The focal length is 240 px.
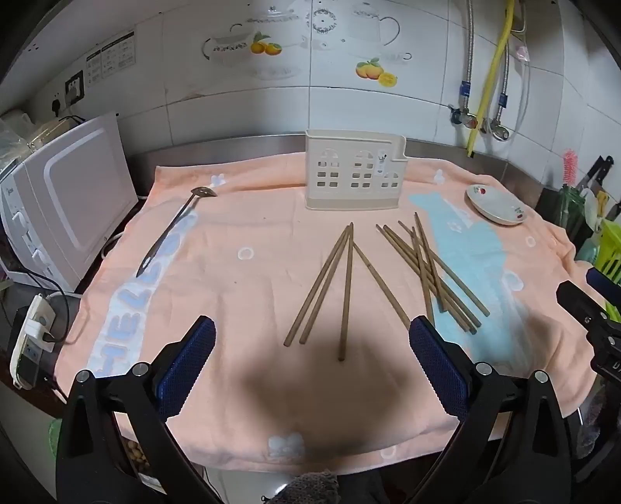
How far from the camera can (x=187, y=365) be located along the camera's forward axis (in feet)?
0.245

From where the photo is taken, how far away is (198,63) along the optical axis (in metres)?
0.351

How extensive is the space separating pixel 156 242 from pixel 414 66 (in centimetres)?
65.4

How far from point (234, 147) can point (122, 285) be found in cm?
36.3

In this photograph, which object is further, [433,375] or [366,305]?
[366,305]

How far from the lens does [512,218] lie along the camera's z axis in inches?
17.83

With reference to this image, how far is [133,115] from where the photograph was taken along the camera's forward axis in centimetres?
38.7

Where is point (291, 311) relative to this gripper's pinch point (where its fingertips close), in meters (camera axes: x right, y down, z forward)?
(-0.026, 0.038, 0.147)

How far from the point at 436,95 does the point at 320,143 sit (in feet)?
1.200

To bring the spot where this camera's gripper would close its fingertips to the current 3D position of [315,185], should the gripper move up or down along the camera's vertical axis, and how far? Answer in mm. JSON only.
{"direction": "up", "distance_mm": 151}

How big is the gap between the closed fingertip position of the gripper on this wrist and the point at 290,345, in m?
0.133

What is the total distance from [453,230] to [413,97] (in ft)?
1.080

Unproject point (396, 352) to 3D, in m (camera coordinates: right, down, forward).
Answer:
(0.092, 0.113, 0.237)

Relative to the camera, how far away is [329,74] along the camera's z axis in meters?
0.411

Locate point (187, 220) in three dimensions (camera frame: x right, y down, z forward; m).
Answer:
(-0.231, -0.055, 0.395)

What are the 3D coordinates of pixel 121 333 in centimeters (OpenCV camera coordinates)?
(-25.3, 11.0, 22.7)

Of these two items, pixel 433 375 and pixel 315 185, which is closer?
pixel 433 375

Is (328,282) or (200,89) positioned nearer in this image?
(328,282)

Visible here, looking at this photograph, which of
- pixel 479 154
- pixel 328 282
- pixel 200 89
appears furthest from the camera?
pixel 479 154

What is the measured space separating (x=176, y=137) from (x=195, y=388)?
52.8 centimetres

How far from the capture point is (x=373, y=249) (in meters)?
0.367

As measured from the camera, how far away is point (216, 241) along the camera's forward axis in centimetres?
36.2

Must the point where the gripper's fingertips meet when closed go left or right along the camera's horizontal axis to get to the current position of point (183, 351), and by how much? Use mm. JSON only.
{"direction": "left", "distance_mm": 49}

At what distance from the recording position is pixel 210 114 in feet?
1.433

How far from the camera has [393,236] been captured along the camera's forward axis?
389mm

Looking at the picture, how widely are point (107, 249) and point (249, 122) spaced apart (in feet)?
1.356

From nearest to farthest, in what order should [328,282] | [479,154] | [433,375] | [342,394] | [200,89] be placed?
[433,375]
[342,394]
[328,282]
[200,89]
[479,154]
